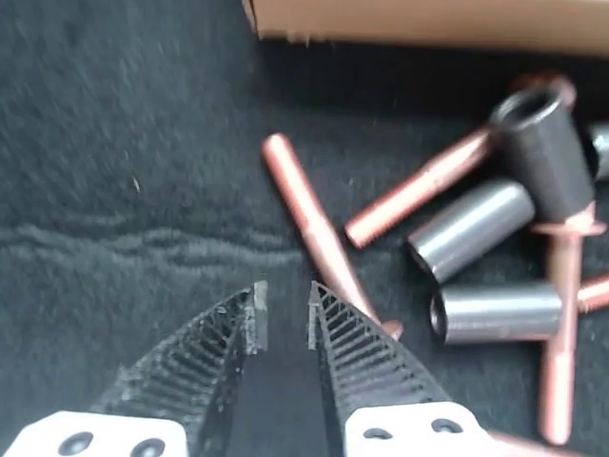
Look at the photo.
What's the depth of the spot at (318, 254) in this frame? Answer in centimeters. 12.6 centimeters, roughly.
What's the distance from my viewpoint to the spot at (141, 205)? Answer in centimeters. 13.2 centimeters from the camera.
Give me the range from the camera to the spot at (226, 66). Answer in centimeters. 13.1 centimeters from the camera.
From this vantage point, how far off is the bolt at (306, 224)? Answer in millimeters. About 126 millimeters.
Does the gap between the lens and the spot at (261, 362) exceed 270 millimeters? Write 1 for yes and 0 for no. 0
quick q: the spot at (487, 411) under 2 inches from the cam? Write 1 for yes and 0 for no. 0
